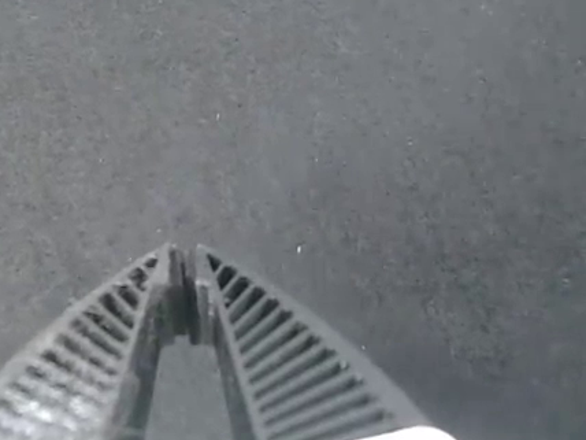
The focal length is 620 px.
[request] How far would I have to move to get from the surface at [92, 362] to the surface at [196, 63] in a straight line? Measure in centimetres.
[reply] 12.0 cm
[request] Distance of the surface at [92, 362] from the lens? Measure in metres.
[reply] 0.098 m
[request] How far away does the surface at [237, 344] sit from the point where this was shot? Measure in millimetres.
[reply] 105 mm
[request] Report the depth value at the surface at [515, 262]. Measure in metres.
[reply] 0.172 m
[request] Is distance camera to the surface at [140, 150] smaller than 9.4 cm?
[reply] no
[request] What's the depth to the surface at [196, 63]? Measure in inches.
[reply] 7.6 in
